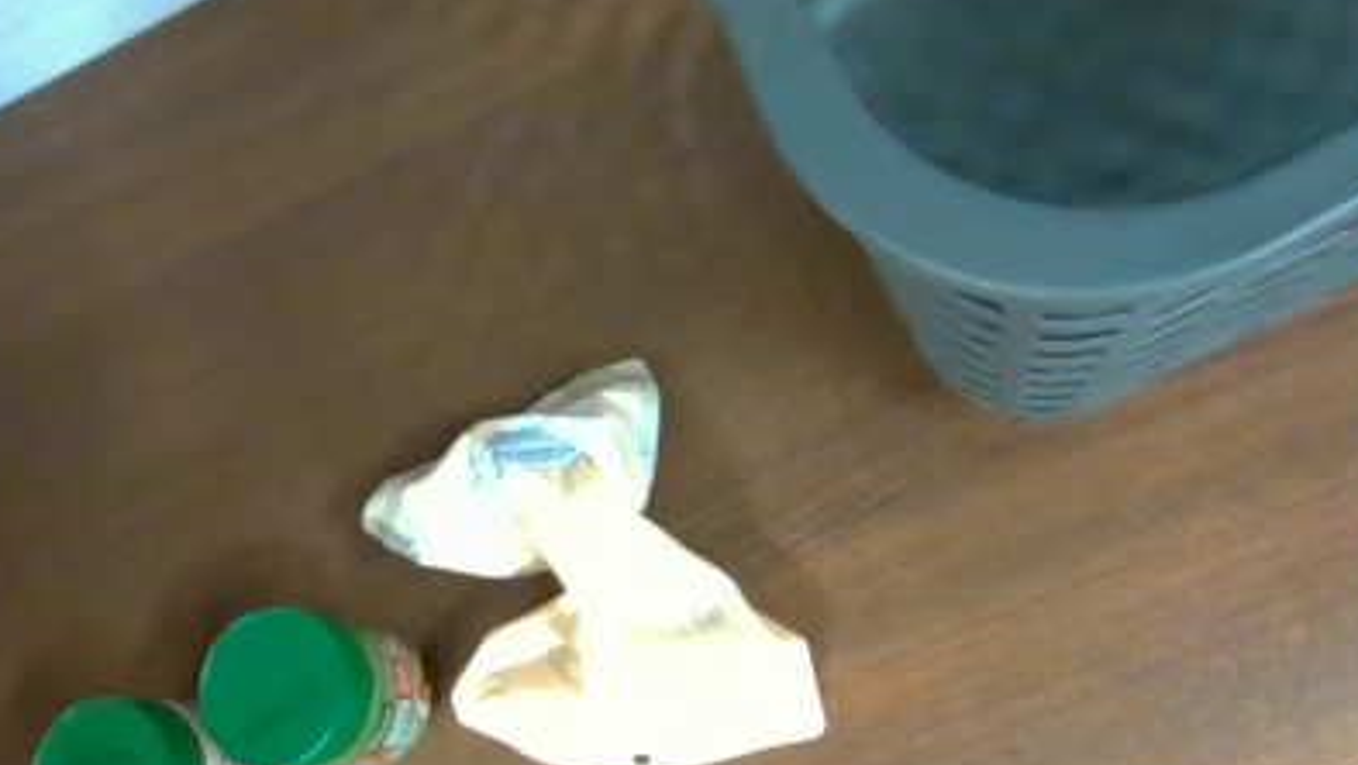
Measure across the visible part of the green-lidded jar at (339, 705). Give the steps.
Physical span ≈ 9.4 cm
Endpoints: (204, 666), (422, 729)
Apparent span = √((422 - 204)² + (729 - 666)²) = 227 px
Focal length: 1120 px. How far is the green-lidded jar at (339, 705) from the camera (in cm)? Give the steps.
Depth = focal length × physical span / apparent span = 1120 × 9.4 / 227 = 46.4 cm
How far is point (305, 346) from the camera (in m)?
0.57
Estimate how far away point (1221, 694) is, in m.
0.44
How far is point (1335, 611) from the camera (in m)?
0.44
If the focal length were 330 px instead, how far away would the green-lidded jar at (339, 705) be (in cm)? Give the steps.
Depth = focal length × physical span / apparent span = 330 × 9.4 / 227 = 13.7 cm
